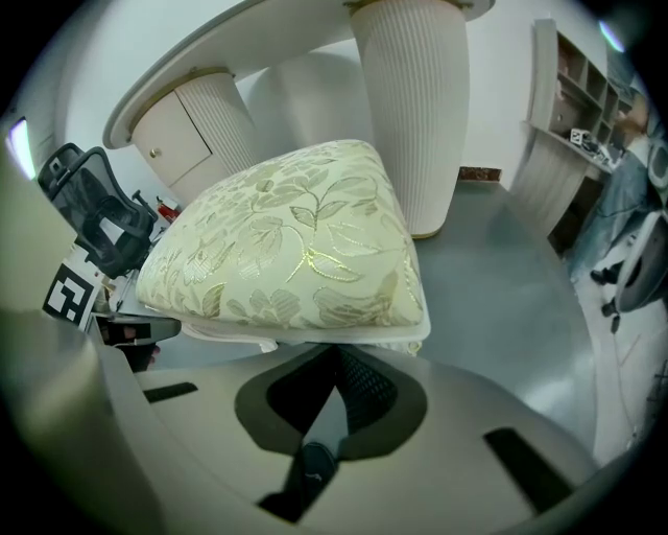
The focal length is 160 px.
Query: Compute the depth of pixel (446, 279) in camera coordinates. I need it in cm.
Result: The estimated depth of pixel (446, 279) from the camera is 45.3cm.
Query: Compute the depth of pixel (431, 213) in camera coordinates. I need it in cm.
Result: The estimated depth of pixel (431, 213) from the camera is 46.9cm.
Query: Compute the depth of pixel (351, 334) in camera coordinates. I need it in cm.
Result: The estimated depth of pixel (351, 334) from the camera is 9.0cm.
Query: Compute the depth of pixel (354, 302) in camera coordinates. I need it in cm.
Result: The estimated depth of pixel (354, 302) from the camera is 8.6cm.
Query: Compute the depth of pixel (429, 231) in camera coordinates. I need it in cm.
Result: The estimated depth of pixel (429, 231) from the camera is 52.8cm.
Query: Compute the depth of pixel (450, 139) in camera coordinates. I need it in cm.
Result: The estimated depth of pixel (450, 139) from the camera is 28.0cm.
